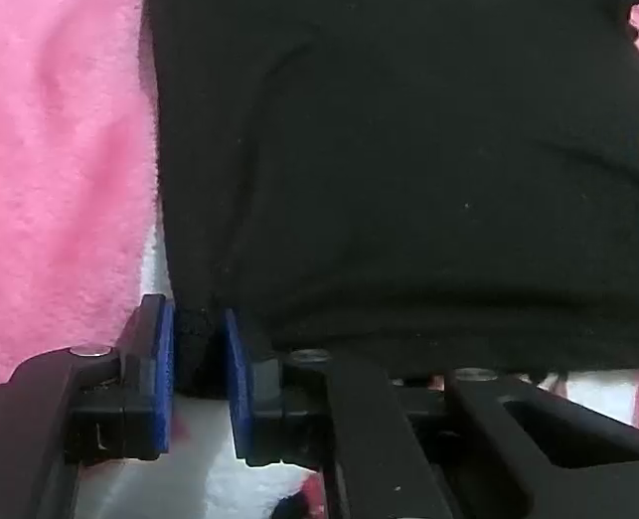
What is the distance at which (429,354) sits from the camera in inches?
7.35

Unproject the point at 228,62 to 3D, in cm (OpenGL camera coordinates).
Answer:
(-2.7, 6.0, -21.9)

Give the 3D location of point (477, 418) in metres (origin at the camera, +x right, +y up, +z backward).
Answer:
(0.019, -0.019, -0.088)

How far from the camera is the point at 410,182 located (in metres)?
0.234

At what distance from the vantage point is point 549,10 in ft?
1.593

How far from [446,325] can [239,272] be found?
0.199 feet

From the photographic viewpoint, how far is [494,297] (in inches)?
8.24

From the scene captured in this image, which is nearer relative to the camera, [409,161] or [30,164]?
[30,164]

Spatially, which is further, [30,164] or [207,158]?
[207,158]

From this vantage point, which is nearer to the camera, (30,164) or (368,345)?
(30,164)

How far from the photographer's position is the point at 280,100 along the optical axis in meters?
0.223

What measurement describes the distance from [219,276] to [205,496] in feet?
0.158

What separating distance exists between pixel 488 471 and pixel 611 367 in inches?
6.39

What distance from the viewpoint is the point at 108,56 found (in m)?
0.192

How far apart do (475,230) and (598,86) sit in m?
0.238

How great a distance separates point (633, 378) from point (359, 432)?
181 mm

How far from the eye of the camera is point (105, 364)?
0.102 m

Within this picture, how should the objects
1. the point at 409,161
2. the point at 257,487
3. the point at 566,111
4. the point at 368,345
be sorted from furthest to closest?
the point at 566,111, the point at 409,161, the point at 368,345, the point at 257,487

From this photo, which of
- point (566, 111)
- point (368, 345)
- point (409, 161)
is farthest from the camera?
point (566, 111)

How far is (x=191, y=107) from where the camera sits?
0.645 feet

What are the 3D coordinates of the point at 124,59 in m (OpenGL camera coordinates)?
(-0.053, 0.055, -0.194)

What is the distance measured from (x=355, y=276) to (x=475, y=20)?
25.1 cm

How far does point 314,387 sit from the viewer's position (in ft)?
0.339
